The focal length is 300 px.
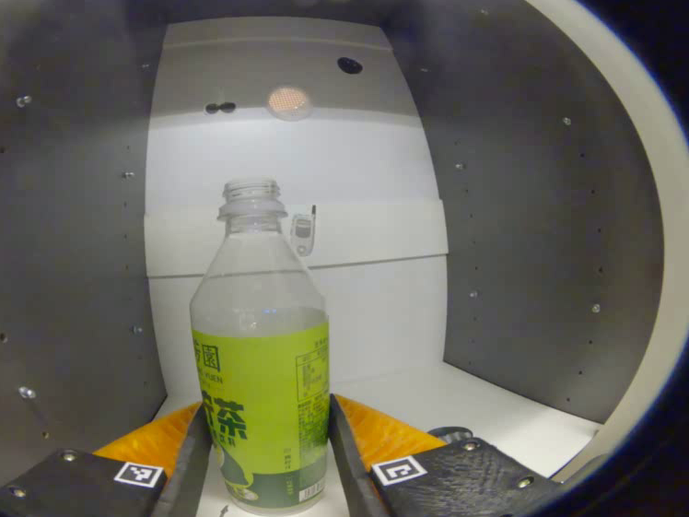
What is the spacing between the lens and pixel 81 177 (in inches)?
5.46

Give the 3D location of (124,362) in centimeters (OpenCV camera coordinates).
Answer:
(-18.3, 11.0, 19.0)

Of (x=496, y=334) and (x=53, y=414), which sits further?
(x=496, y=334)

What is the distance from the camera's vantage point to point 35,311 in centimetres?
8.7

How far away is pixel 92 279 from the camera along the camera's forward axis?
0.512 feet

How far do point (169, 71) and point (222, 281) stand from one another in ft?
1.30

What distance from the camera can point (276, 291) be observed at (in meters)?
0.11

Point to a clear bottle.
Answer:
(262, 352)

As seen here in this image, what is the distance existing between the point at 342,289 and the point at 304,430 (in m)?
0.24

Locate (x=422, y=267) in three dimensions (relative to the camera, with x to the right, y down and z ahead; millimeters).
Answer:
(105, 14, 387)

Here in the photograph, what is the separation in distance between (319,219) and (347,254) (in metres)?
0.06

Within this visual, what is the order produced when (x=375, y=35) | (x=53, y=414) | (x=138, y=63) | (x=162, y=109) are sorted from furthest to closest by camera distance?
(x=375, y=35) → (x=162, y=109) → (x=138, y=63) → (x=53, y=414)

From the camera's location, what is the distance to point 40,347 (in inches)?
3.40

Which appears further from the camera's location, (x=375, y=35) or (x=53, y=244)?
(x=375, y=35)

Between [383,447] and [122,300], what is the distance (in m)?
0.24

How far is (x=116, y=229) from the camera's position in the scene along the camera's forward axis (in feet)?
0.66

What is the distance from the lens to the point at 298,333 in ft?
0.37

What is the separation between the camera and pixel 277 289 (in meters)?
0.11

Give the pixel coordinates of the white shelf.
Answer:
[501,426]
